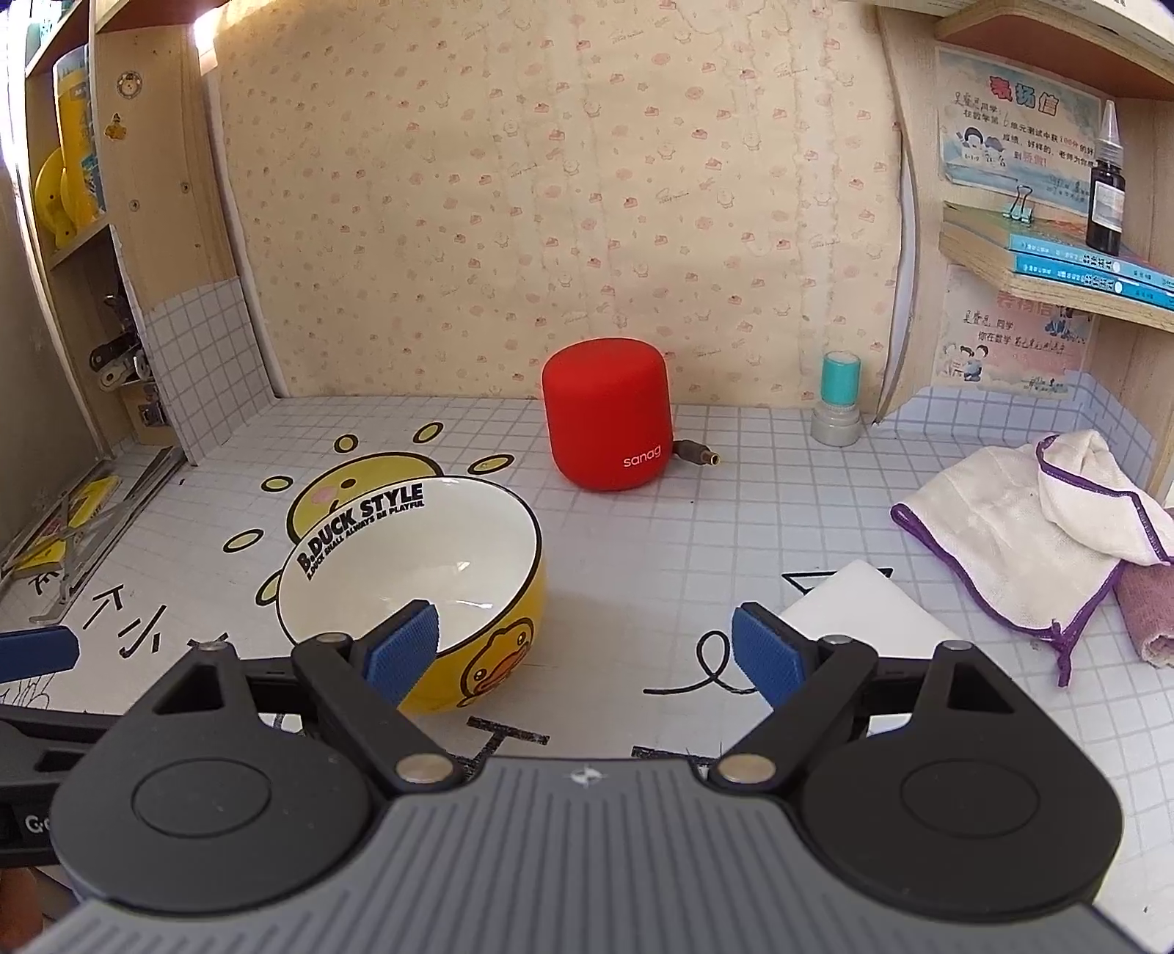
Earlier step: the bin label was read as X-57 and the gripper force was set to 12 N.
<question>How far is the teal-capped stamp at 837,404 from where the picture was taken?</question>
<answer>36.1cm.</answer>
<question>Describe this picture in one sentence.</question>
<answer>A gripper reaches over a white, grid-patterned desk holding a yellow duck bowl, a red speaker and some cloths.</answer>
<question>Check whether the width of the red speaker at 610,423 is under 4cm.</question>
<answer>No.</answer>
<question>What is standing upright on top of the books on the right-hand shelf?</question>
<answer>A small dark bottle</answer>
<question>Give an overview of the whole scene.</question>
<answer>A desk with a white grid-patterned cover stands against a cream patterned backdrop, with wooden shelves on both sides. On it are a yellow and white duck bowl, a red speaker, a small teal-topped item and a white cloth with purple edging. A black and grey gripper with blue pads fills the foreground.</answer>
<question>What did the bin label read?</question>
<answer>The bin label read X-57.</answer>
